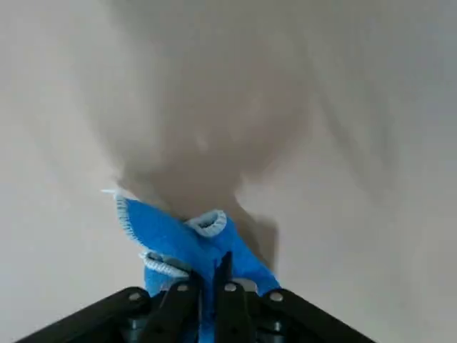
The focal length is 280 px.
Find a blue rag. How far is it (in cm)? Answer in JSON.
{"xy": [178, 246], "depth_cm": 12.2}
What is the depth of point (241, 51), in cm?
14.7
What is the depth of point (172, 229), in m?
0.126
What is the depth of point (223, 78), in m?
0.151
